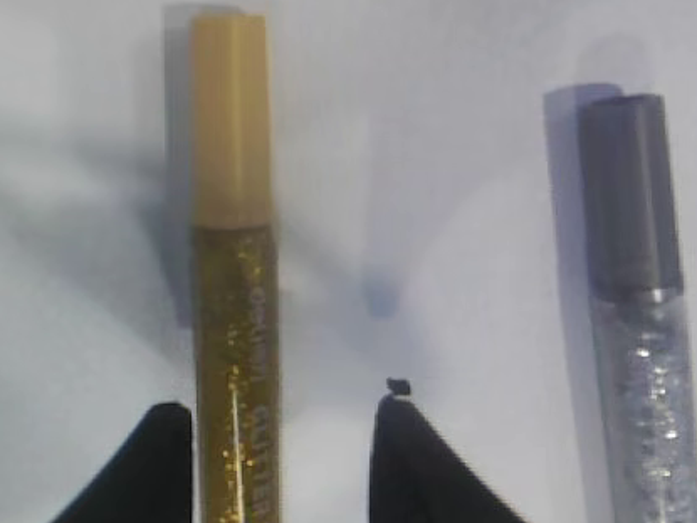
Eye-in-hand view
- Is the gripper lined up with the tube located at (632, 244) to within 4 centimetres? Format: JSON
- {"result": false}
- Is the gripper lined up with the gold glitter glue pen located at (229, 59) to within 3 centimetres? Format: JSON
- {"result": false}
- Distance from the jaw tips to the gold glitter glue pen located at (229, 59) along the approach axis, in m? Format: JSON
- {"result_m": 0.027}
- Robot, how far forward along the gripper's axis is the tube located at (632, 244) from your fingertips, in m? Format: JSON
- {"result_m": 0.024}
